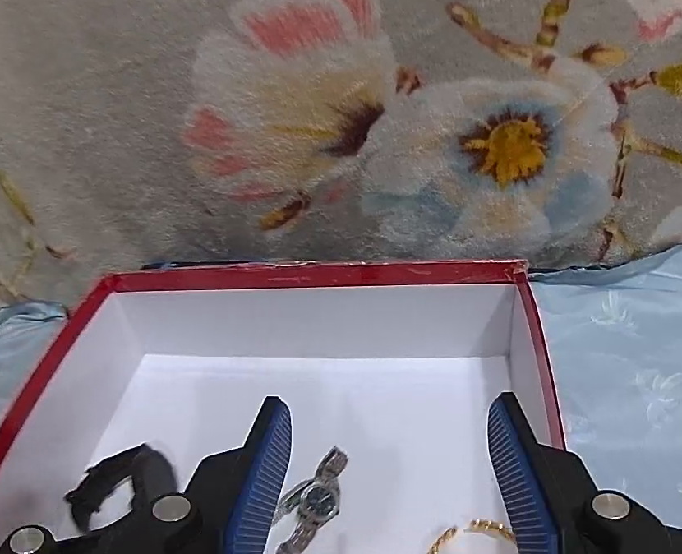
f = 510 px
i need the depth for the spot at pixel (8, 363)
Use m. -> 0.453
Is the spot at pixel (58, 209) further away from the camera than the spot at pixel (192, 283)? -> Yes
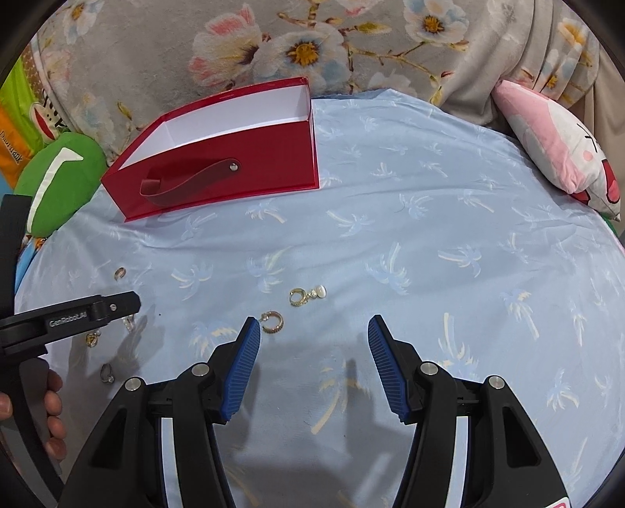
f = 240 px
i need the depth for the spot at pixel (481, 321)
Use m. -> 0.157
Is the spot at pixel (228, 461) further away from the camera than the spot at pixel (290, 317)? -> No
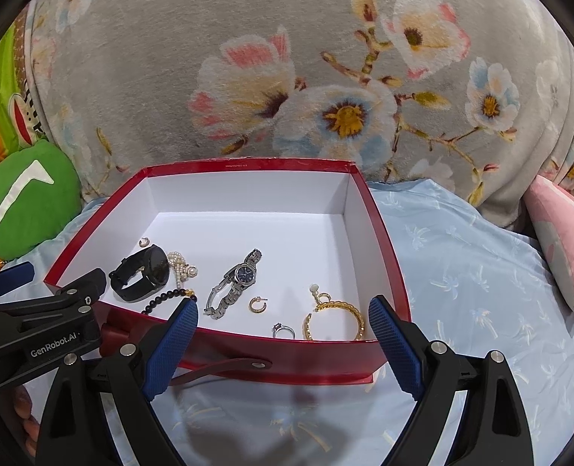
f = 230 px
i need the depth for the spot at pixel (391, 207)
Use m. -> 0.367
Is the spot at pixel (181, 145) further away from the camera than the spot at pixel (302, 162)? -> Yes
